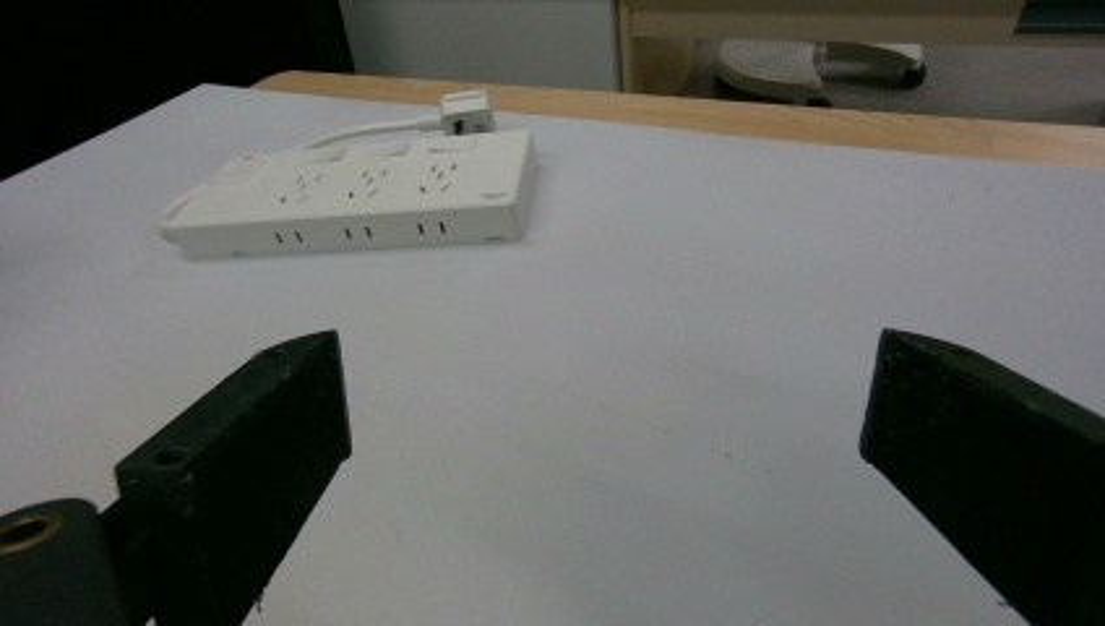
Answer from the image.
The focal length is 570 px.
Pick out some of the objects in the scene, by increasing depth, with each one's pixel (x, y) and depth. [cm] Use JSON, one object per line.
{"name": "white power strip", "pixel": [441, 189], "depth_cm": 31.8}
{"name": "office chair base", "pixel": [874, 53], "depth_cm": 175.8}

